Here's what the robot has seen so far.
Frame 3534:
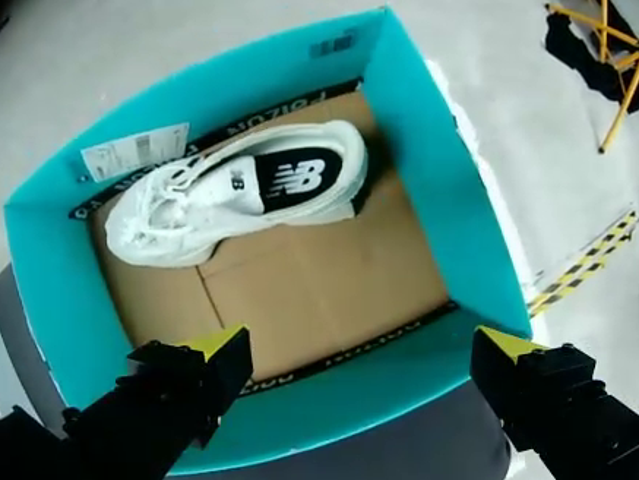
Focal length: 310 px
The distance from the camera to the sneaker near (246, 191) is 243 millimeters.
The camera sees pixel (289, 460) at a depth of 347 millimeters.
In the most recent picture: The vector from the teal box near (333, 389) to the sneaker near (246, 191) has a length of 188 millimeters.
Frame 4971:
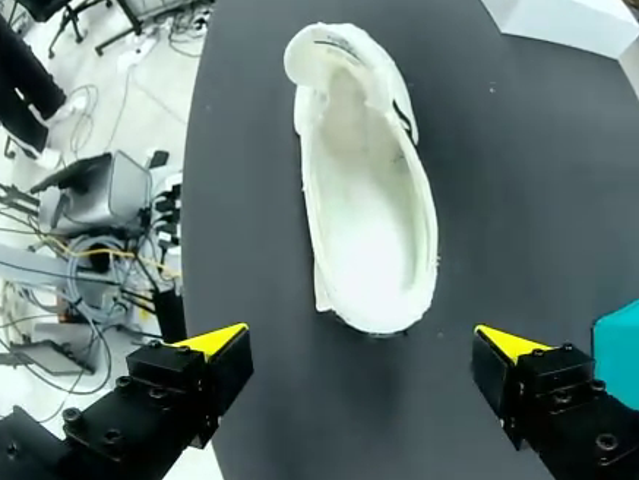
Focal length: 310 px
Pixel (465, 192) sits 270 millimeters from the camera.
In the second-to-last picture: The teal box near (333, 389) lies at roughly 258 millimeters from the camera.
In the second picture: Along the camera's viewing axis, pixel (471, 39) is 306 millimeters out.
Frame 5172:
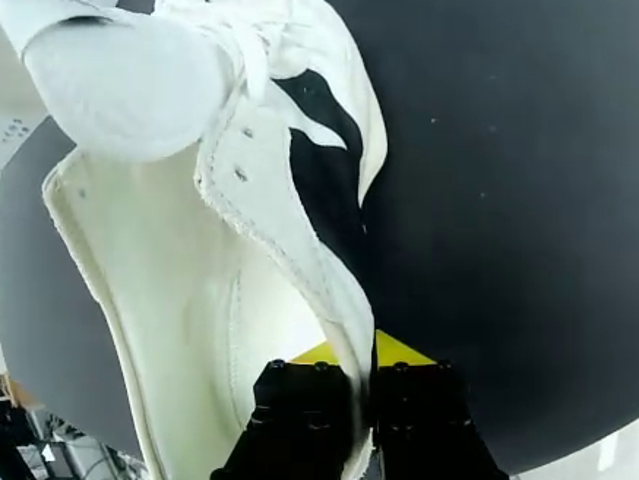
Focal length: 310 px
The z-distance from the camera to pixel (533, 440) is 124 millimeters.
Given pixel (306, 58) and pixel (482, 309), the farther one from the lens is pixel (482, 309).
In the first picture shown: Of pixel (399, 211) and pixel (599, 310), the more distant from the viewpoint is pixel (599, 310).
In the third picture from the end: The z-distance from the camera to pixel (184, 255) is 308 millimeters.
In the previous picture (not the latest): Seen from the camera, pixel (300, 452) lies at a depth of 240 millimeters.
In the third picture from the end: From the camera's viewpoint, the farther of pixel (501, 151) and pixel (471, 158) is pixel (501, 151).
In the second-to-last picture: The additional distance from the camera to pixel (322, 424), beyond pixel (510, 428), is 184 millimeters.
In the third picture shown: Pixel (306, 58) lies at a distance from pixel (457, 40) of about 115 millimeters.
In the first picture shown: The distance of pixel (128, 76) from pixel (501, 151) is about 1734 millimeters.
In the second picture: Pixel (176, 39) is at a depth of 1301 millimeters.
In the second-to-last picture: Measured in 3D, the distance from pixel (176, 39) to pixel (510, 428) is 1885 millimeters.
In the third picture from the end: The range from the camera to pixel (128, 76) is 1111 millimeters.
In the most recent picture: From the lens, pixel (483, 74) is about 152 millimeters away.
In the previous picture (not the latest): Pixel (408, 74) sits 300 millimeters from the camera.
